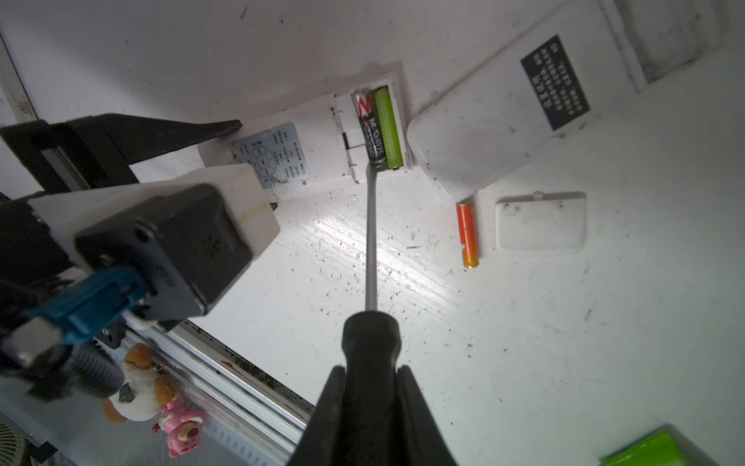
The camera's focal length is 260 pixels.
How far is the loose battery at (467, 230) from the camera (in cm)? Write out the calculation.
Real size ≈ 4.3 cm
Edges: (464, 199), (471, 267)
Apparent size = √((471 - 464)² + (267 - 199)²) = 68 px
Distance = focal length × real size / apparent size = 260 × 4.3 / 68 = 16.4 cm
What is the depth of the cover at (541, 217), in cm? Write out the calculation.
Real size ≈ 3.6 cm
Edges: (541, 193), (541, 254)
Apparent size = 254 - 193 = 61 px
Distance = focal length × real size / apparent size = 260 × 3.6 / 61 = 15.3 cm
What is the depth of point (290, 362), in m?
0.267
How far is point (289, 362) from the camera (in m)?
0.267
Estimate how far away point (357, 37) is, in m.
0.158
